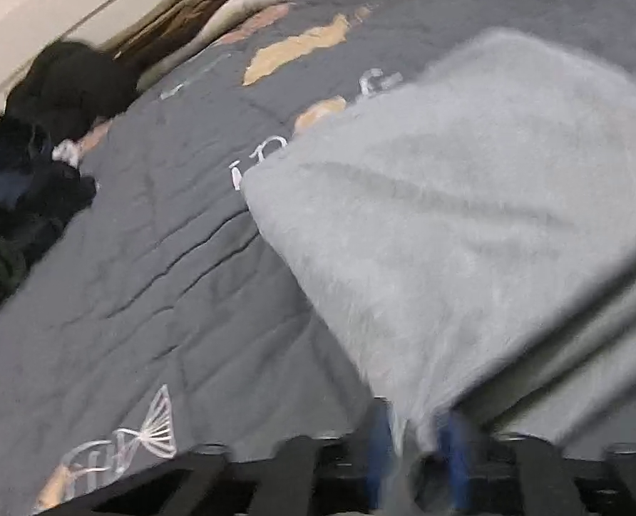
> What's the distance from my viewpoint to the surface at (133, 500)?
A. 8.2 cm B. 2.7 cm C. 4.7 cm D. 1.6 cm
A. 8.2 cm
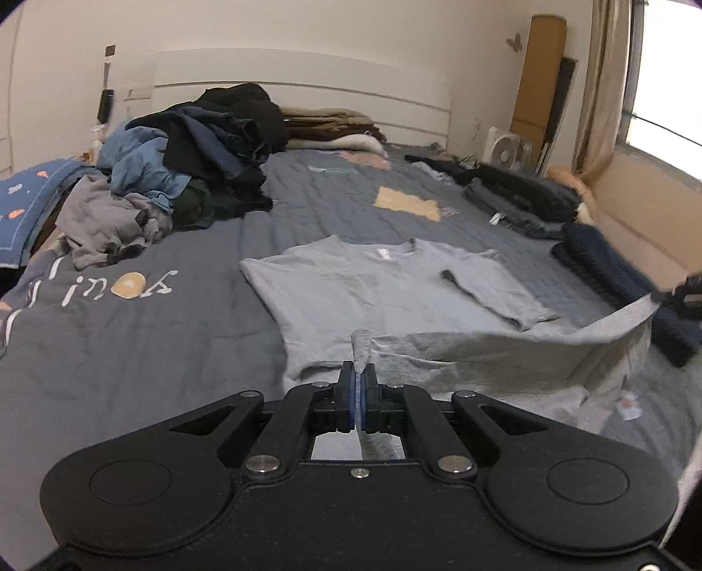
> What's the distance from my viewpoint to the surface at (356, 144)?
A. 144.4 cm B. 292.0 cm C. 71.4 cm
A. 144.4 cm
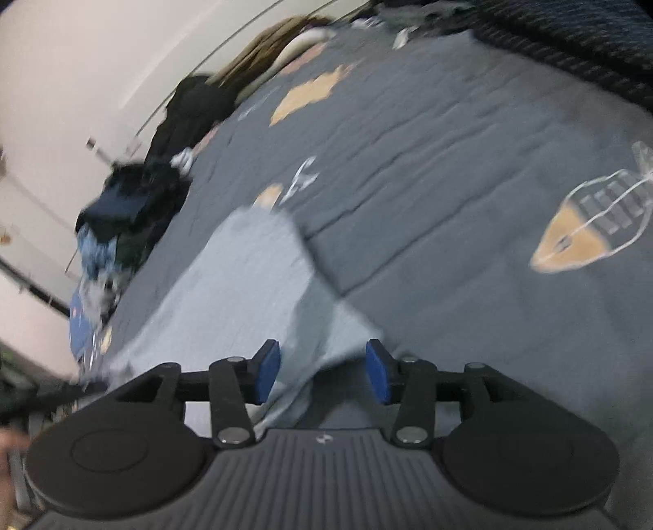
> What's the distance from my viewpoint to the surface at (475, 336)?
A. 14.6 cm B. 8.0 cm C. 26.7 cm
A. 14.6 cm
